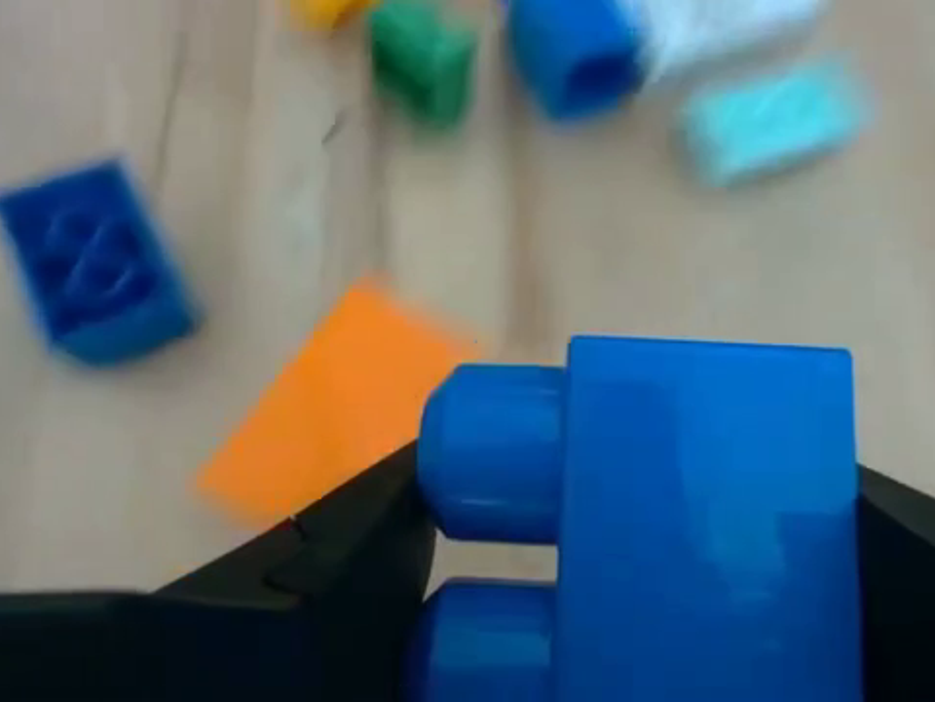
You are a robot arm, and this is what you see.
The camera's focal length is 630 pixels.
The smaller blue brick at (113, 309) — how much sideways and how much up or down to line up? No need to be exact.
left by 5in; up by 0in
Left or right: where is the green brick at (425, 45) relative to the jaws?
left
Question for the scene: gripper goes 4in ahead in its facing direction — is the smaller blue brick at (113, 309) still beyond it? Return a boolean.
false
What's the depth of the green brick at (425, 45) in this frame? No need to be exact.
about 8in
What's the tool-frame vertical offset between the gripper's line and the green brick at (425, 45)? No need to be exact.
up by 3in
